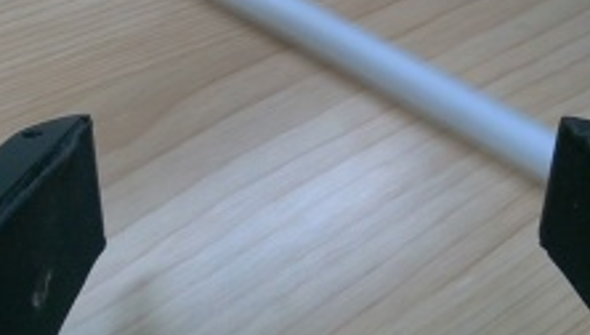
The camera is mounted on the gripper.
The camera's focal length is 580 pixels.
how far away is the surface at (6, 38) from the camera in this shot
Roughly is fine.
Around 16 cm.
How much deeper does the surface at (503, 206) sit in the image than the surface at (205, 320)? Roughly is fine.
2 cm, approximately.
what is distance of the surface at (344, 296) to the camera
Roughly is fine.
I'd estimate 13 cm.
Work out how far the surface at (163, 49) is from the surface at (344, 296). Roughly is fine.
Roughly 8 cm in a straight line.
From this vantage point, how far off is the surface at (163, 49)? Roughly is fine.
16 cm from the camera.
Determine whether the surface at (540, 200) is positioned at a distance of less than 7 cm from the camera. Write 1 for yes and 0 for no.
0
